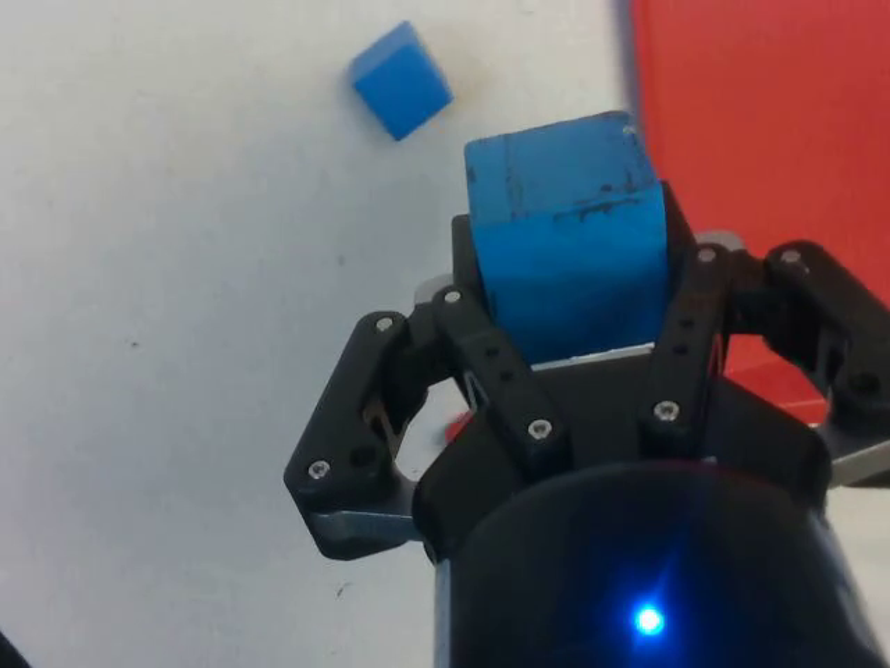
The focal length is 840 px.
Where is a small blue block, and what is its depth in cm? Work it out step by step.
Position in the image: (394, 75)
Opposite edges: (374, 44), (429, 118)
Size in pixels = √((429 − 374)² + (118 − 44)²) = 92 px
Real size ≈ 3.7 cm
Depth = focal length × real size / size in pixels = 840 × 3.7 / 92 = 33.8 cm
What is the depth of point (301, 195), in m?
0.387
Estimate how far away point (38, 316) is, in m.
0.418
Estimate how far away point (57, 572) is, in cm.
52.9
